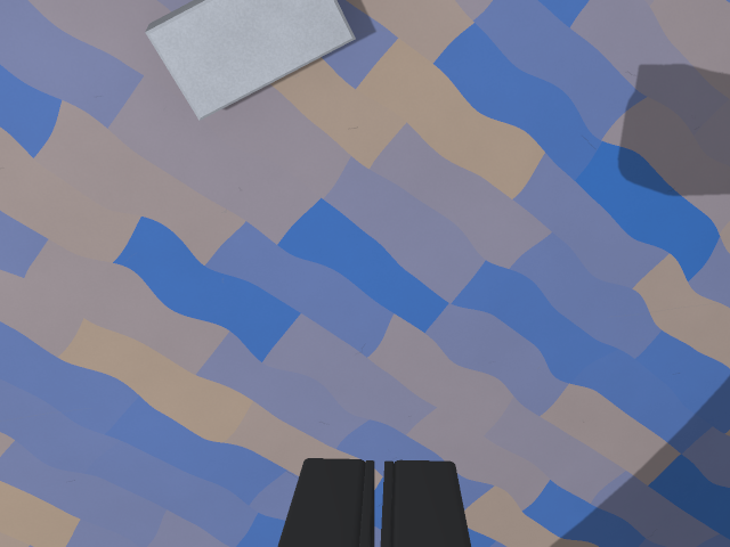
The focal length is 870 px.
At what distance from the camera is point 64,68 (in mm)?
301

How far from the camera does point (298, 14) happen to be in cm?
28.5

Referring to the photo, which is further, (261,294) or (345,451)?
(345,451)

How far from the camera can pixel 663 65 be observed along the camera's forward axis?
32.9cm

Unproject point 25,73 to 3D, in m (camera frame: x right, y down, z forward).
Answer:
(-0.115, -0.068, 0.300)

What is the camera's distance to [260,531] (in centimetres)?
39.8

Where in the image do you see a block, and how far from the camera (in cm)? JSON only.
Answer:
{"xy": [243, 45], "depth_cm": 28.7}

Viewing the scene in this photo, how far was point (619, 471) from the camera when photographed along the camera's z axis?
1.357ft

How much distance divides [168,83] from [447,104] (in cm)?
10.1

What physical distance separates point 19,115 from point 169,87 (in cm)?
5.2

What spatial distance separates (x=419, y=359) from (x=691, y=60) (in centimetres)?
16.3

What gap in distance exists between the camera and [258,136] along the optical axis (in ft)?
1.05

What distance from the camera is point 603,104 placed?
1.090 ft

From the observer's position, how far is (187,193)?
1.067 feet

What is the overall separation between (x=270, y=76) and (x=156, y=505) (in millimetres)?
200

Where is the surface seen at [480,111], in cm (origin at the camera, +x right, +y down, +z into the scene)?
(4.4, -6.2, 32.7)
